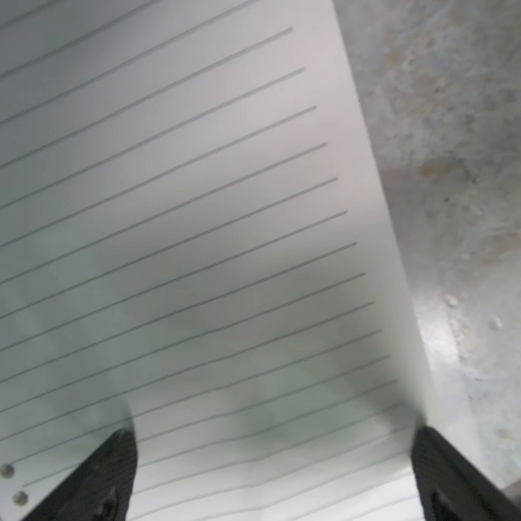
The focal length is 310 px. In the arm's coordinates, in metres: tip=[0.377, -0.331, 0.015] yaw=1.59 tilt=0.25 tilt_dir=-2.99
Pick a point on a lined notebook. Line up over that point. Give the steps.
Lined notebook: pixel (117, 248)
Where the gripper would land: (275, 417)
Gap right in the image ~ -0.045 m
Gap up in the image ~ 0.054 m
Image right, in the arm's axes = (cos(yaw), sin(yaw)) = (cos(1.59), sin(1.59)) = (-0.019, 1.000)
Image up, in the arm's axes = (-sin(yaw), cos(yaw)) = (-1.000, -0.019)
Move = gap right * image right + gap up * image up = -0.045 * (-0.019, 1.000) + 0.054 * (-1.000, -0.019) = (-0.053, -0.046) m
New position = tip + move = (0.377, -0.331) + (-0.053, -0.046) = (0.324, -0.377) m
Distance to move = sqrt((-0.053)**2 + (-0.046)**2) = 0.070 m
Lined up before the move (within 0.02 m)? 0.070 >= 0.02, so no
